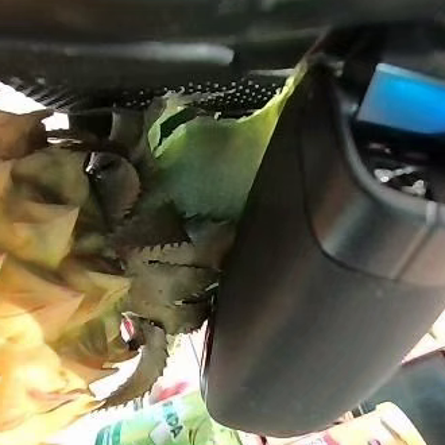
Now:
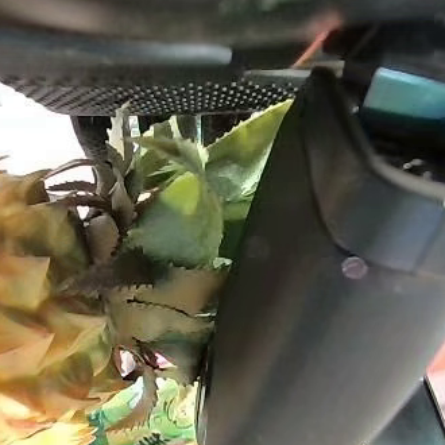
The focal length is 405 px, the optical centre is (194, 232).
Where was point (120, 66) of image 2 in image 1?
on the gripper
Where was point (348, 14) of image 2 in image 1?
on the gripper
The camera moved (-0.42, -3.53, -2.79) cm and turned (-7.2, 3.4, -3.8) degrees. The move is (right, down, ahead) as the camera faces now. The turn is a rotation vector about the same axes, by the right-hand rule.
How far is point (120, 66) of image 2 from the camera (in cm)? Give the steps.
Same point in image 1: it moves with the camera, so can't triangulate
Estimated depth ≈ 5.9 cm
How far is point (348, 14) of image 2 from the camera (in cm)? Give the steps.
Same point in image 1: it moves with the camera, so can't triangulate
Estimated depth ≈ 4.9 cm
